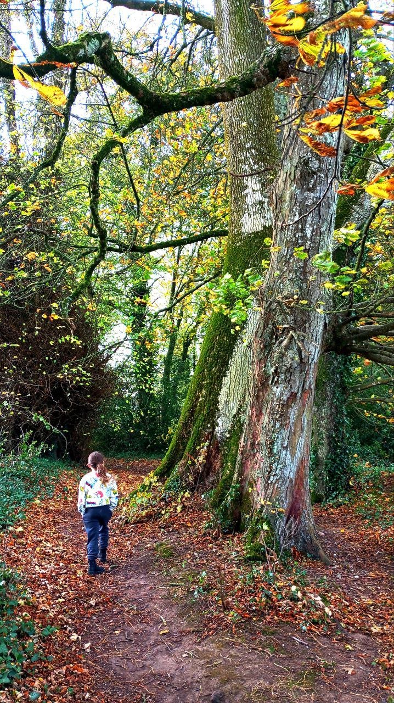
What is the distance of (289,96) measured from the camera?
5.02 metres

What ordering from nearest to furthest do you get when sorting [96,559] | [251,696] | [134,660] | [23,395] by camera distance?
[251,696] → [134,660] → [96,559] → [23,395]

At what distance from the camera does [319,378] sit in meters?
9.14

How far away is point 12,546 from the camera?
5426mm

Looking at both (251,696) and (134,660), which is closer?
(251,696)

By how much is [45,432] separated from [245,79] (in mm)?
10187

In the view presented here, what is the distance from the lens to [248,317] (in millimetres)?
6082

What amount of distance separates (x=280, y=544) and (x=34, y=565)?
2.86 metres

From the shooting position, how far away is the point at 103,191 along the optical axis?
11891mm

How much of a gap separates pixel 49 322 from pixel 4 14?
6042mm

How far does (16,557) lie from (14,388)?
6.04 m

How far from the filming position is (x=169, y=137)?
9.04 meters

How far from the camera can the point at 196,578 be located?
15.3ft

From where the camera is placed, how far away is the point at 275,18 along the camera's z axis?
128 centimetres

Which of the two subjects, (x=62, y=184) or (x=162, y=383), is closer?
(x=62, y=184)

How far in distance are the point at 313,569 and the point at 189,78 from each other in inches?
362

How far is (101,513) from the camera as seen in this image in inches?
217

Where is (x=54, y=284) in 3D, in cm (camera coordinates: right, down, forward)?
(-278, -130, 849)

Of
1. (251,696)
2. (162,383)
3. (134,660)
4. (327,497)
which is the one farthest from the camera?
(162,383)

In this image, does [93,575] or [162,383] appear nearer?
[93,575]

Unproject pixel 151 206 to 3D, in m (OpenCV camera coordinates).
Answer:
(-0.98, -3.14, 9.43)

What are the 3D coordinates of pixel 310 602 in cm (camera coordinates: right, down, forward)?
(107, 235, 408)

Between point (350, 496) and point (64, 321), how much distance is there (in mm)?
7445
